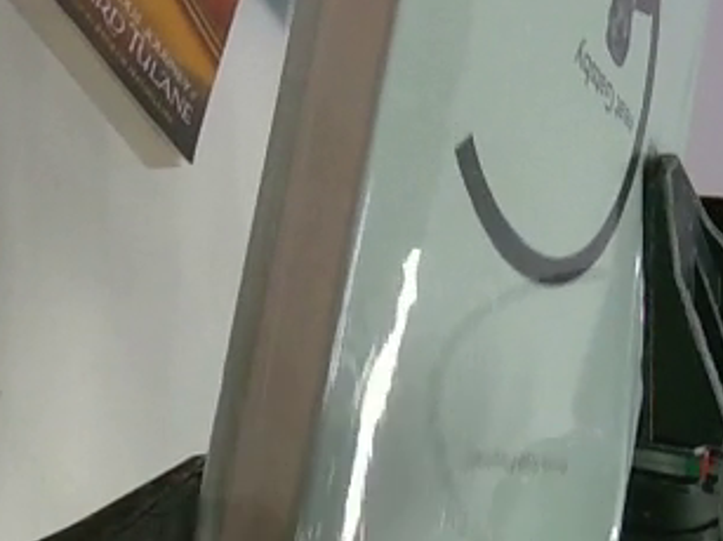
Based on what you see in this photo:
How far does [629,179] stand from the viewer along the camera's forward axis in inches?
8.36

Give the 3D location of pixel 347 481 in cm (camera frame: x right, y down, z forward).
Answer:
(-0.2, 2.8, 12.3)

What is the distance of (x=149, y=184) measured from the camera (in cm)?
42.4

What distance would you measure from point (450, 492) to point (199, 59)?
325 mm

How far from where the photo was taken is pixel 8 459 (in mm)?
340

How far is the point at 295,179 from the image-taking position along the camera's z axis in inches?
4.98

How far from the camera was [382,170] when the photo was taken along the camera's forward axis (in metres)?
0.126

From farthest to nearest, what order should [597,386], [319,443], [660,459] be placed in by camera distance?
1. [660,459]
2. [597,386]
3. [319,443]

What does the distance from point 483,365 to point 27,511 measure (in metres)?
0.248

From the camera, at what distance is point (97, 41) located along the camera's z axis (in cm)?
36.8

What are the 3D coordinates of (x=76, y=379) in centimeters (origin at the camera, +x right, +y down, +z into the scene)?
(-11.2, 4.4, 37.5)

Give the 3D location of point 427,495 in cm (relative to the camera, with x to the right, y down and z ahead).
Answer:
(1.0, 3.5, 14.2)

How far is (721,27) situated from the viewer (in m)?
0.827

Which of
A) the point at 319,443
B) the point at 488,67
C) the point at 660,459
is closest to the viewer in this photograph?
the point at 319,443

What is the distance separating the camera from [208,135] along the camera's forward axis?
0.472 meters

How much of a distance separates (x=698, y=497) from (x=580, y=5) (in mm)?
167

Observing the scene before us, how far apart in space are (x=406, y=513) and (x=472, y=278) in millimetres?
40

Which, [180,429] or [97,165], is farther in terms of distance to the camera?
[180,429]

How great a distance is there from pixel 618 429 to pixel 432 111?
0.124 metres

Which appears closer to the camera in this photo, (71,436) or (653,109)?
(653,109)

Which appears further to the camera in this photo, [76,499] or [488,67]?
[76,499]

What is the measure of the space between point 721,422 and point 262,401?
6.26 inches

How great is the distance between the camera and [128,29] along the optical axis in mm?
387
